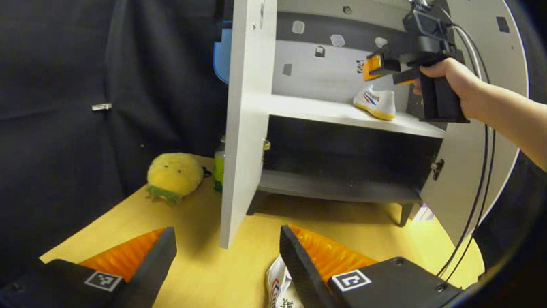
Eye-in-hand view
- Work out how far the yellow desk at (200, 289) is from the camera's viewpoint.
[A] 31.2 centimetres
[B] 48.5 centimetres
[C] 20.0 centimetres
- A
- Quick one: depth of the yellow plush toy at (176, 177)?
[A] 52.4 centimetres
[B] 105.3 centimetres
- A
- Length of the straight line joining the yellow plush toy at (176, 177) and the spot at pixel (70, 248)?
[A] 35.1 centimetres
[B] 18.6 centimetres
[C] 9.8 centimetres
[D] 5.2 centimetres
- A
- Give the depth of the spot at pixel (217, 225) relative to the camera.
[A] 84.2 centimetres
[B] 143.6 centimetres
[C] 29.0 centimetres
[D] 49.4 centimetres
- D
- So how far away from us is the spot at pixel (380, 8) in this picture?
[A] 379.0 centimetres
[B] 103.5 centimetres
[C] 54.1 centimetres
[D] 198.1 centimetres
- C
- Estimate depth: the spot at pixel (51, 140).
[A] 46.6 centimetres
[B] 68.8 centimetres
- A
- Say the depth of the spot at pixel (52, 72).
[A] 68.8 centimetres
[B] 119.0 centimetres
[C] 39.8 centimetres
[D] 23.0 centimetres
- C
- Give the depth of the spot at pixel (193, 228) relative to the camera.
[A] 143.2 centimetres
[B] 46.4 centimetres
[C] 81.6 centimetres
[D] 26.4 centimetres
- B
